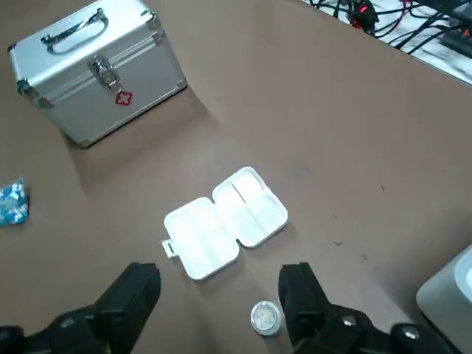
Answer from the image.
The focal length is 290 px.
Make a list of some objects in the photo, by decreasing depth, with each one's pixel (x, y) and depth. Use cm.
blue patterned packet: [14, 206], 48.9 cm
silver metal case: [96, 69], 46.2 cm
small clear round container: [265, 316], 29.9 cm

